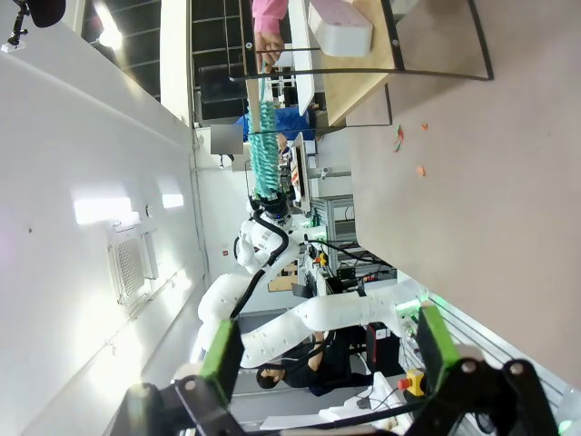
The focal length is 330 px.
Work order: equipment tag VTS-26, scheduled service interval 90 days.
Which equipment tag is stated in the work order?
VTS-26
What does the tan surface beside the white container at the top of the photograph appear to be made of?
It appears to be wood.
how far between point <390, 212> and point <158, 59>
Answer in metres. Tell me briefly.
Looks like 5.97 m.
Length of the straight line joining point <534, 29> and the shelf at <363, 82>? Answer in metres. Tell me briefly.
Roughly 0.28 m.
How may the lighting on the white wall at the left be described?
Bright, with glaring reflections.
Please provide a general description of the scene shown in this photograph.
The photograph, which appears rotated onto its side, shows an indoor workspace with white robotic arms, various pieces of equipment and a pale wall. A fluffy teal object is held out near a wooden surface, and a few small coloured pieces lie on a plain, pale surface. Parts of people are also visible, including a hand with a pink sleeve and a person in dark clothing.
